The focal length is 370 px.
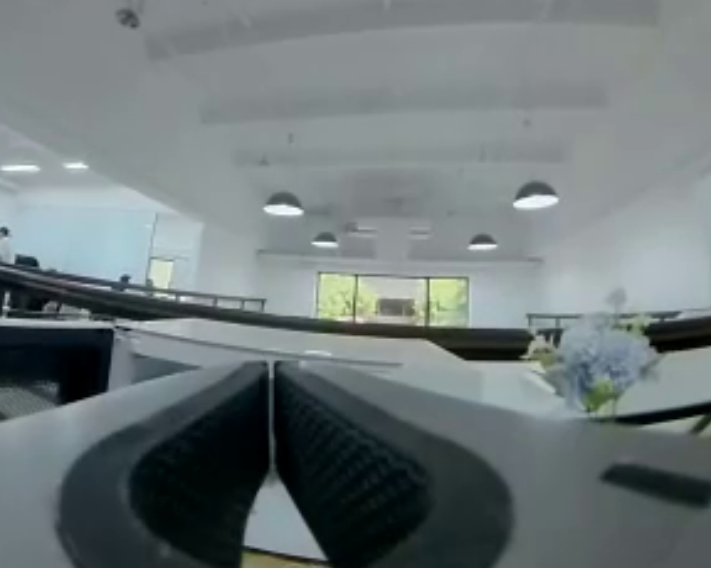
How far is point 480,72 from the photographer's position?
12.372 feet

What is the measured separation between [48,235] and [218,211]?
2.920 metres

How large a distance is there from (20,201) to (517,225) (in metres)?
9.030

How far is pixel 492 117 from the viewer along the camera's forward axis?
176.39 inches

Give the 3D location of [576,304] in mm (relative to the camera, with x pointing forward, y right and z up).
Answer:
(6178, 3650, -487)

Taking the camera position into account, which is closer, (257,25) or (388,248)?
(257,25)

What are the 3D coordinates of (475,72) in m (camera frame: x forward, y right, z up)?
(3.768, 1.460, 2.266)

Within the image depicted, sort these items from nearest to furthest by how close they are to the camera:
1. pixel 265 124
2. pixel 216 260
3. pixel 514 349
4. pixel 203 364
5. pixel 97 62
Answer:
pixel 203 364 < pixel 514 349 < pixel 97 62 < pixel 265 124 < pixel 216 260

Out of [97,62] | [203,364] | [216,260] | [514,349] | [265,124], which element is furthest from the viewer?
[216,260]

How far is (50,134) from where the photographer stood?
98.56 inches

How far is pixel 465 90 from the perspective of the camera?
4.124m

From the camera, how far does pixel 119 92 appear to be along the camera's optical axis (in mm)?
3123

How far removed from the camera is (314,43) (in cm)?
322.7

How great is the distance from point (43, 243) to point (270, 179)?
4.046 m

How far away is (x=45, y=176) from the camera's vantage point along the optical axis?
451.3 centimetres

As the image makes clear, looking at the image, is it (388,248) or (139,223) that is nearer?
(139,223)

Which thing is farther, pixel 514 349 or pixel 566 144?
pixel 566 144

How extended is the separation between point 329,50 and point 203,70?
5.123ft

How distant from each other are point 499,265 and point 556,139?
263.9 centimetres

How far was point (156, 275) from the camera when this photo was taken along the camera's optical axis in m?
5.272

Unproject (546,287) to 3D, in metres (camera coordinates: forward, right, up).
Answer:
(7.042, 3.565, -0.192)

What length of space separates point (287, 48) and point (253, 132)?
1.756 metres

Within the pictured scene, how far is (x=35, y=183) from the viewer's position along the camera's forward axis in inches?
179.76
